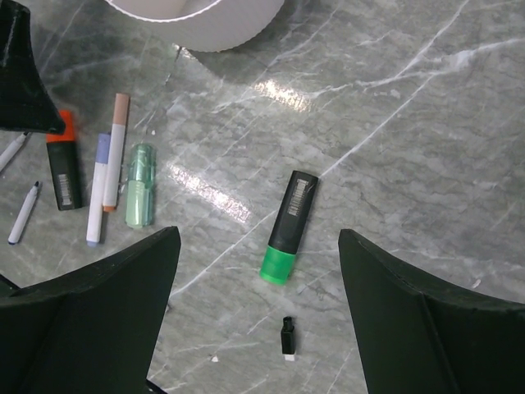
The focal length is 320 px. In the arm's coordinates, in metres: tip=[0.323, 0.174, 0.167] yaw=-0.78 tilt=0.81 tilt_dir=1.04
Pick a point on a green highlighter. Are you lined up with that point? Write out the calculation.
Green highlighter: at (290, 222)
Going straight down, the gripper lands at: (303, 201)
Gap right in the image ≈ -0.011 m
Gap up in the image ≈ -0.019 m
Image right, in the arm's axes = (cos(yaw), sin(yaw)) = (cos(-0.78), sin(-0.78)) = (0.711, -0.703)
Image up, in the arm's axes = (-sin(yaw), cos(yaw)) = (0.703, 0.711)
Move = gap right × image right + gap up × image up = -0.011 × (0.711, -0.703) + (-0.019) × (0.703, 0.711) = (-0.021, -0.006) m
New position = tip + move = (0.323, 0.174) + (-0.021, -0.006) = (0.302, 0.168) m
Length of the move = √((-0.021)² + (-0.006)²) = 0.022 m
Lined up (within 0.02 m)? 0.022 ≥ 0.02, so no
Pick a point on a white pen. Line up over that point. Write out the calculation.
White pen: at (29, 200)
Going straight down, the gripper lands at: (303, 201)
Gap right in the image ≈ -0.316 m
Gap up in the image ≈ -0.009 m
Image right, in the arm's axes = (cos(yaw), sin(yaw)) = (cos(-0.78), sin(-0.78)) = (0.711, -0.703)
Image up, in the arm's axes = (-sin(yaw), cos(yaw)) = (0.703, 0.711)
Move = gap right × image right + gap up × image up = -0.316 × (0.711, -0.703) + (-0.009) × (0.703, 0.711) = (-0.231, 0.216) m
New position = tip + move = (0.323, 0.174) + (-0.231, 0.216) = (0.092, 0.390) m
Length of the move = √((-0.231)² + 0.216²) = 0.316 m
Lined up to begin with (within 0.02 m)? 0.316 ≥ 0.02, so no
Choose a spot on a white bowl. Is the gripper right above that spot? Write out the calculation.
White bowl: at (199, 25)
Going straight down, the gripper lands at: (303, 201)
Gap right in the image ≈ -0.062 m
Gap up in the image ≈ 0.128 m
Image right, in the arm's axes = (cos(yaw), sin(yaw)) = (cos(-0.78), sin(-0.78)) = (0.711, -0.703)
Image up, in the arm's axes = (-sin(yaw), cos(yaw)) = (0.703, 0.711)
Move = gap right × image right + gap up × image up = -0.062 × (0.711, -0.703) + 0.128 × (0.703, 0.711) = (0.046, 0.135) m
New position = tip + move = (0.323, 0.174) + (0.046, 0.135) = (0.369, 0.309) m
Length of the move = √(0.046² + 0.135²) = 0.143 m
Lined up (within 0.02 m)? 0.143 ≥ 0.02, so no
